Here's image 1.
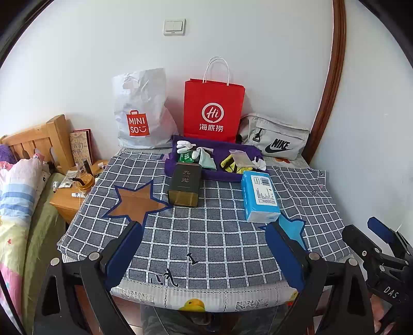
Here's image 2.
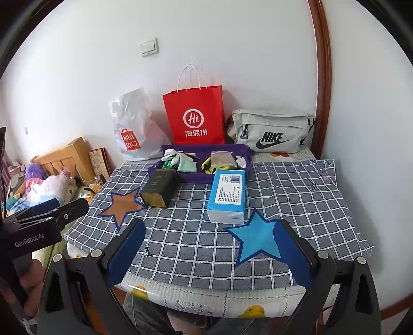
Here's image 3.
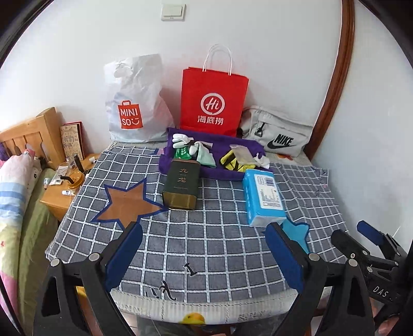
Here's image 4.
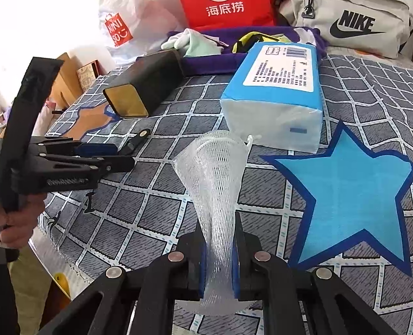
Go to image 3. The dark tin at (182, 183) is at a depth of 36.1 cm.
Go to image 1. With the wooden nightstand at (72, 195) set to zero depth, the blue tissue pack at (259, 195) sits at -16.3 cm.
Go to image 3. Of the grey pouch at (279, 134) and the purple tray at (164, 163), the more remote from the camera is the grey pouch.
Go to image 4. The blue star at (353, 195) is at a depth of 12.9 cm.
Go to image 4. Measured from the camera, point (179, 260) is 7.4 cm away.
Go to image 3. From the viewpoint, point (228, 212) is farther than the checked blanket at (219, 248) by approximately 7.2 cm.
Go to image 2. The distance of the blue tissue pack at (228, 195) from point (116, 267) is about 34.2 cm.
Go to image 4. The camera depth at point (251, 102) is 15.4 cm.
